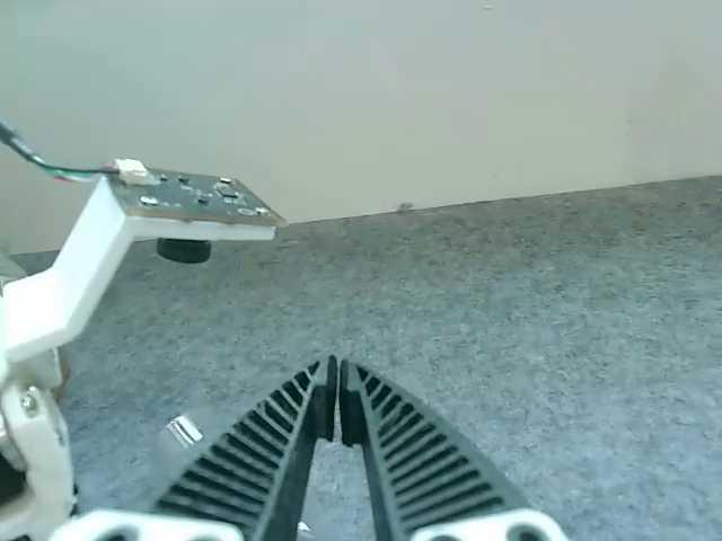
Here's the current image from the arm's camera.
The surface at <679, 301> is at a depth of 0.31 m.
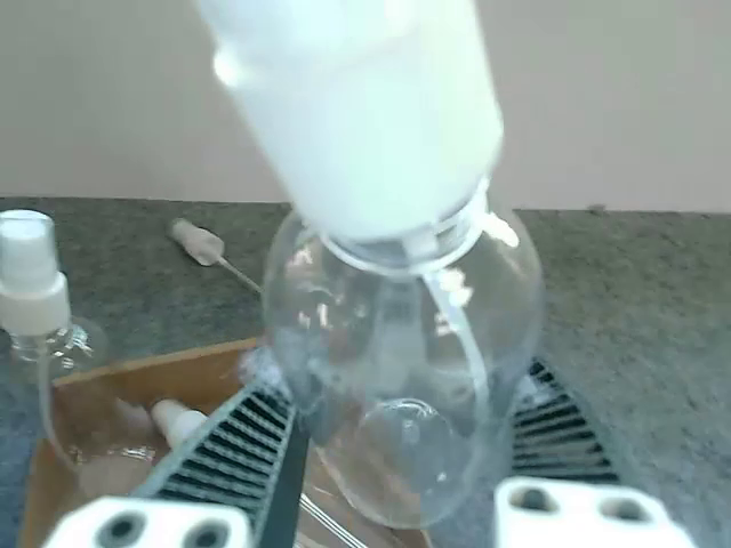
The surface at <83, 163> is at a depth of 0.40 m.
